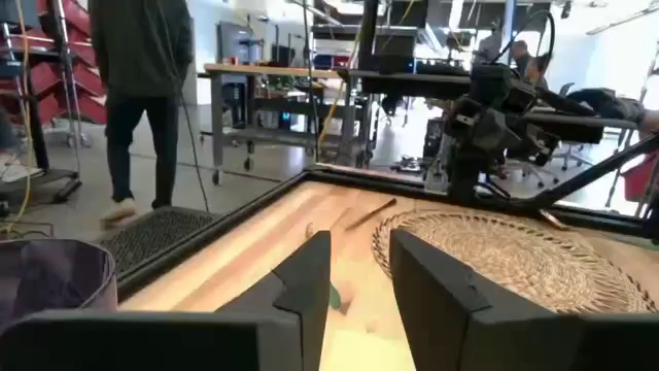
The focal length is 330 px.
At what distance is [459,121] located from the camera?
0.54 meters

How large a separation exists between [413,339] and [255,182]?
10.847 feet

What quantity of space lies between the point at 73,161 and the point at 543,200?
397.0 centimetres

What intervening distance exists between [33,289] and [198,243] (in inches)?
12.10

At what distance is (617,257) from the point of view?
1.807 feet

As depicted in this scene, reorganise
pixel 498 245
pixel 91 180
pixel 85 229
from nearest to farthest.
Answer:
pixel 498 245 < pixel 85 229 < pixel 91 180

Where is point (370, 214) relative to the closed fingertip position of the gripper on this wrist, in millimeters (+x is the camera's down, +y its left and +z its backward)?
(31, -63, -536)

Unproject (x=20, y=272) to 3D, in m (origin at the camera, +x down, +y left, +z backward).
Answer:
(0.042, 0.158, -0.167)

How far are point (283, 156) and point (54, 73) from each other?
97.68 inches

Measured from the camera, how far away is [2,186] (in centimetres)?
224.6

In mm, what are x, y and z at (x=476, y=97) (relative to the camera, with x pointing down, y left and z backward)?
(-168, -263, -608)

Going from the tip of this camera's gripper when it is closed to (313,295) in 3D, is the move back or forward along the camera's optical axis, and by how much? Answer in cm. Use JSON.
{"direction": "back", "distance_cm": 4.2}

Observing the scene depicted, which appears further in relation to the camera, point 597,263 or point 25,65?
point 25,65

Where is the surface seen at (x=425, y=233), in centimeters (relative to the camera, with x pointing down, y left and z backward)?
(7.7, -16.3, -58.2)

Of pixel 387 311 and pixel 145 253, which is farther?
pixel 145 253

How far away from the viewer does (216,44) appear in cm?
449.9

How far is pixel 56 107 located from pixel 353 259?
4.27m

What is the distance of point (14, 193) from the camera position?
2.31 m

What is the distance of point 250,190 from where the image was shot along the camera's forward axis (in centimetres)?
308.9

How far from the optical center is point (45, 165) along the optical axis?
2.71m

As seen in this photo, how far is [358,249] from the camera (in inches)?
20.10

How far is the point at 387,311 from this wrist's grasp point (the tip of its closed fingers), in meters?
0.30

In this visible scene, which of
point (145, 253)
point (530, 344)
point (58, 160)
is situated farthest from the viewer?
point (58, 160)

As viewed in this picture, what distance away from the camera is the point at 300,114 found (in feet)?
12.28

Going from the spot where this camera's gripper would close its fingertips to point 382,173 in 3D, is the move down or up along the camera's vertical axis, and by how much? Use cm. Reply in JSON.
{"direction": "up", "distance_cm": 6.0}

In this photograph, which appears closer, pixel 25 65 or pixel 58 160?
pixel 25 65

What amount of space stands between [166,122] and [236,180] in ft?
4.21
